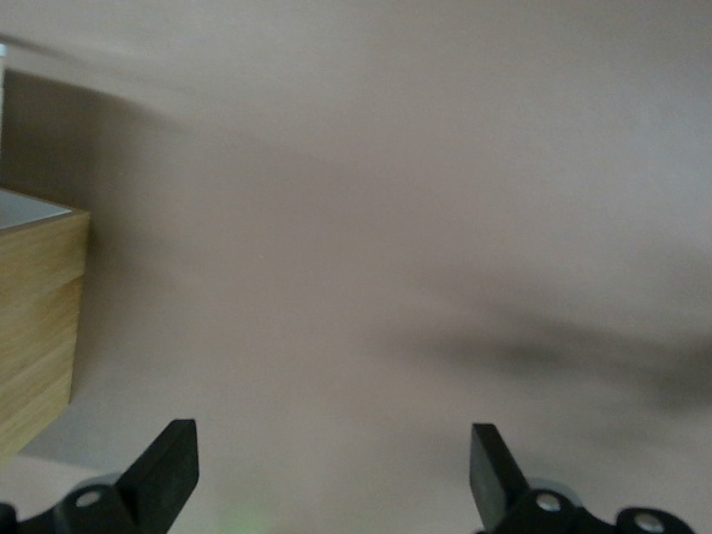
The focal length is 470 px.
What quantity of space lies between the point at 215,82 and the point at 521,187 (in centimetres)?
33.7

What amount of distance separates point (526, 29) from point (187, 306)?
18.50 inches

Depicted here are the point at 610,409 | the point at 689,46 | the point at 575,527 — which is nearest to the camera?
the point at 575,527

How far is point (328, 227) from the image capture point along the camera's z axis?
51.4 cm

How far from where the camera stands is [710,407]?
21.70 inches

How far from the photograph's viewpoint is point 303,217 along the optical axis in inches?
20.15

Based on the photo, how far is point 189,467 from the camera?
0.155 meters

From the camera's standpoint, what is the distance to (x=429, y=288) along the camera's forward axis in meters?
0.527

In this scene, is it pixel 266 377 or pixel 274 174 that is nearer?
pixel 274 174

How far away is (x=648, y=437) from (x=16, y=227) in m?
0.730

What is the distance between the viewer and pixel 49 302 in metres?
0.493

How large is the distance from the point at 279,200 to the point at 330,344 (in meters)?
0.178

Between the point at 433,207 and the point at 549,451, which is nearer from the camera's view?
the point at 433,207

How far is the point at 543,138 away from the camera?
18.75 inches

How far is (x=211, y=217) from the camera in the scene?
51.7 centimetres

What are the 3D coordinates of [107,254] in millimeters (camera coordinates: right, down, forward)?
(-283, -14, 534)

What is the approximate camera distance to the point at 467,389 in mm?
559

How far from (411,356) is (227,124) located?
331 mm

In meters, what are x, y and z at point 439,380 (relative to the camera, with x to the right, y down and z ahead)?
(0.101, 0.137, 0.558)

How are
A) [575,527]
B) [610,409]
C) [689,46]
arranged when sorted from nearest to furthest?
[575,527], [689,46], [610,409]

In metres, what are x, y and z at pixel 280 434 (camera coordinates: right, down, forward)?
(-0.094, 0.211, 0.590)

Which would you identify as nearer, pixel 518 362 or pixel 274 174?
pixel 274 174

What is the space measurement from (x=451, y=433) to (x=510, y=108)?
15.24 inches
